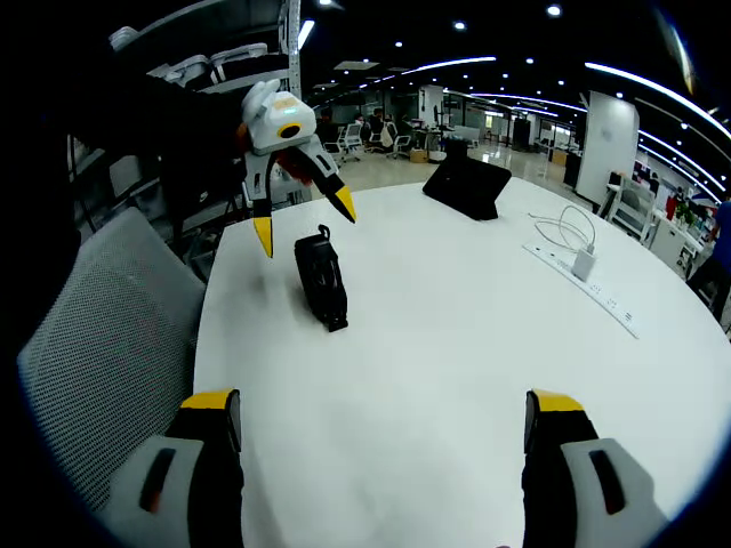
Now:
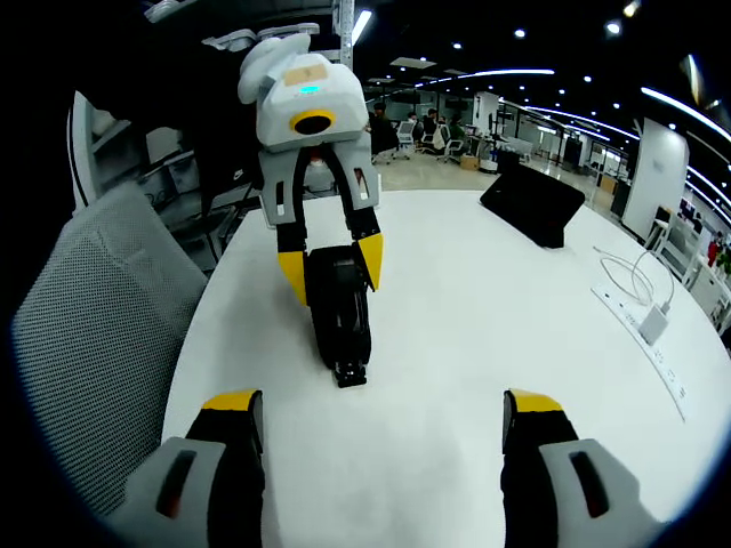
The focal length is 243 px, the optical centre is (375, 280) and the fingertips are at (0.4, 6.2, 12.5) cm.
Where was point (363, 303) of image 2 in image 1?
[337, 270]
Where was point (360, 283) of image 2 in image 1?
[333, 254]
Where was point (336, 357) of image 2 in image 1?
[324, 310]
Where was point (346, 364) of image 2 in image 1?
[332, 314]
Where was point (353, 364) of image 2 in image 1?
[338, 315]
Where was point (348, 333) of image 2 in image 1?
[330, 290]
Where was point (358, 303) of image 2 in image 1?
[333, 269]
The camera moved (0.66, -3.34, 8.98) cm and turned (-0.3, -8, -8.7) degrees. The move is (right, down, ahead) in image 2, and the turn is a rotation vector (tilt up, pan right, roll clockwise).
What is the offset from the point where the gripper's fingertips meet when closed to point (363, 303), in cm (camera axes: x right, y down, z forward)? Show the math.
Same point in image 1: (337, 270)
Lens distortion: small
Without the rotation = (337, 270) rotated by (0.3, 8, 8.7) degrees = (373, 266)
Shift in y = 266 - 303 = -37 px
Pixels from centre = 266 - 280 = -14 px
Depth = (focal length * move down - pixels from centre * move ahead) / shift = (243 * (-3.34) - (-14) * 8.98) / (-37) = (-811.62 - (-125.72)) / (-37) = -685.9 / (-37) = 18.5 cm
Right of the camera = (x - centre x) * depth / focal length = (363 - 375) * 18.5 / 243 = -0.9 cm
Down from the camera = (y - centre y) * depth / focal length = (303 - 280) * 18.5 / 243 = 1.8 cm
Offset = (right, down, depth) - fingertips = (-0.9, 1.8, 18.5) - (0.4, 6.2, 12.5) = (-1.3, -4.4, 6.0) cm
Is that point where the fingertips would close? no
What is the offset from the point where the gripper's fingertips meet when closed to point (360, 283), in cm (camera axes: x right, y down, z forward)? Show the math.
Same point in image 1: (333, 254)
Lens distortion: too large to triangulate
Depth by eye: about 17.6 cm
Right of the camera = (x - centre x) * depth / focal length = (360 - 375) * 17.6 / 243 = -1.1 cm
Down from the camera = (y - centre y) * depth / focal length = (283 - 280) * 17.6 / 243 = 0.2 cm
Offset = (right, down, depth) - fingertips = (-1.1, 0.2, 17.6) - (0.4, 6.2, 12.5) = (-1.5, -6.0, 5.1) cm
Is that point where the fingertips would close? no
